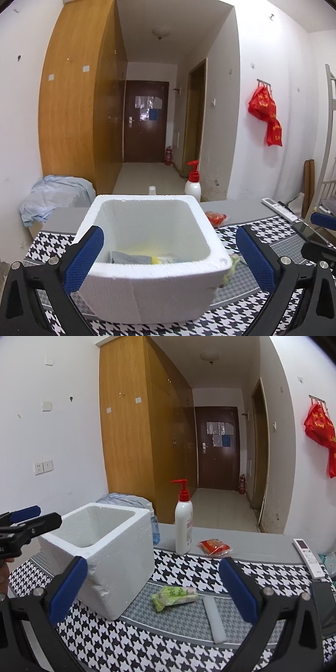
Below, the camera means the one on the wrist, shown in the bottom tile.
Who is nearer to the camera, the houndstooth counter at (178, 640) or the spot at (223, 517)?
the houndstooth counter at (178, 640)

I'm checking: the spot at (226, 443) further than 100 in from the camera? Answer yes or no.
yes

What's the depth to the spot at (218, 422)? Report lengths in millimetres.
3264 mm

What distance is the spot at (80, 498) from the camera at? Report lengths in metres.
1.356 m

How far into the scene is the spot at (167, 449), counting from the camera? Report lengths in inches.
71.4 in

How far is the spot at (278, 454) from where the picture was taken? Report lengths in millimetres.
1315 mm

